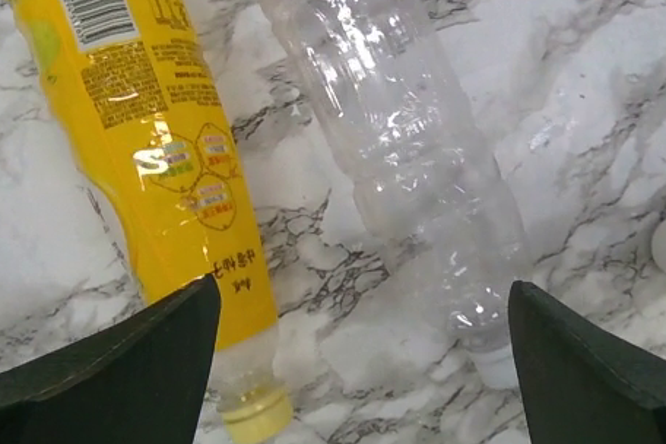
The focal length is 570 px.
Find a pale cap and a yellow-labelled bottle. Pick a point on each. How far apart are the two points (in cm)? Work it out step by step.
Pale cap: at (498, 367), depth: about 26.8 cm
Yellow-labelled bottle: at (149, 113), depth: about 22.1 cm
Offset across the image: about 18.2 cm
Depth offset = 26.8 - 22.1 = 4.7 cm
Distance = sqrt(offset across the image^2 + depth offset^2) = sqrt(18.2^2 + 4.7^2) = 18.8 cm
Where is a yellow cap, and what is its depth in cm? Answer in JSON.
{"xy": [256, 412], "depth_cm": 24.6}
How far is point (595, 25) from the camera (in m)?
0.306
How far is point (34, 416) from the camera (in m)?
0.071
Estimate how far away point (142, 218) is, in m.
0.223
